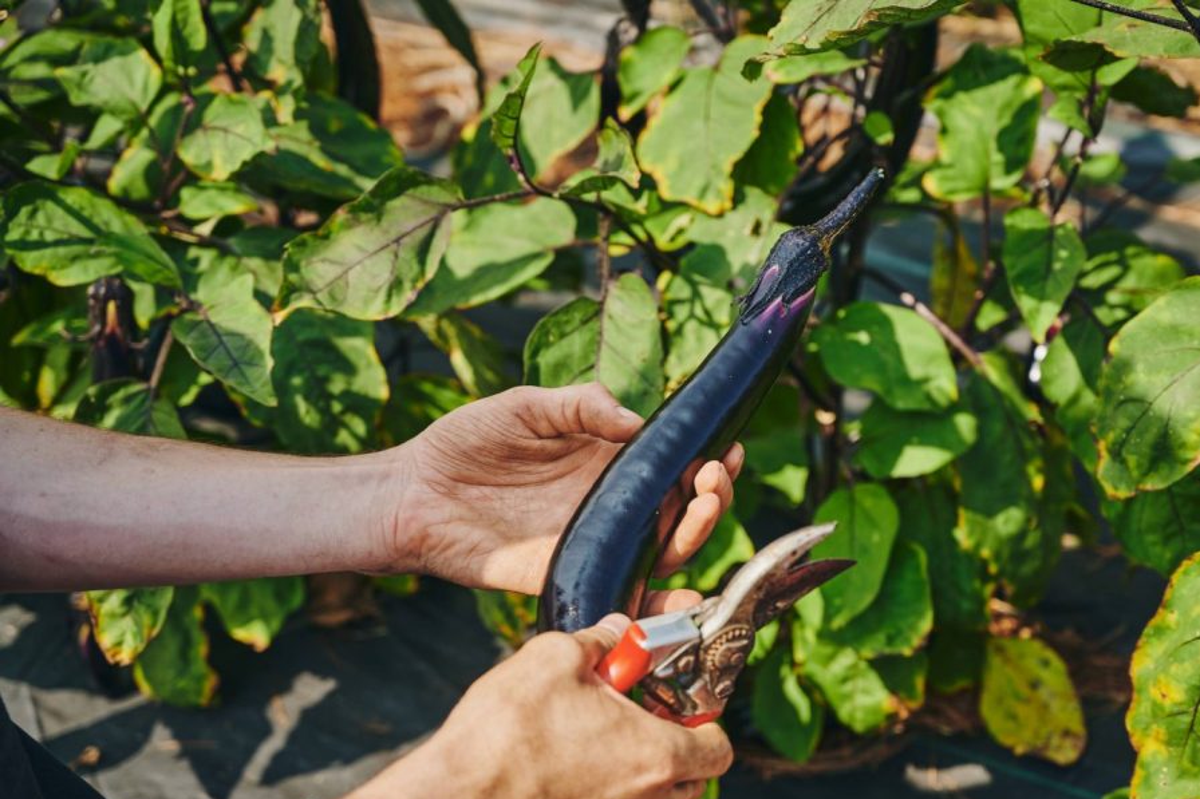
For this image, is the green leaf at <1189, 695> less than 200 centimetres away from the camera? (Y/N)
Y
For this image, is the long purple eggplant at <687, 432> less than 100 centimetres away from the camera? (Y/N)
Y
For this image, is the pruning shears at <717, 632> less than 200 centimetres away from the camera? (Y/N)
Y
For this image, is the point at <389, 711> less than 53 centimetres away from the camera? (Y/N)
N
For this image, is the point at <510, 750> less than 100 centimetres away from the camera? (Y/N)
Y
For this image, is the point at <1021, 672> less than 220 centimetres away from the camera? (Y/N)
Y
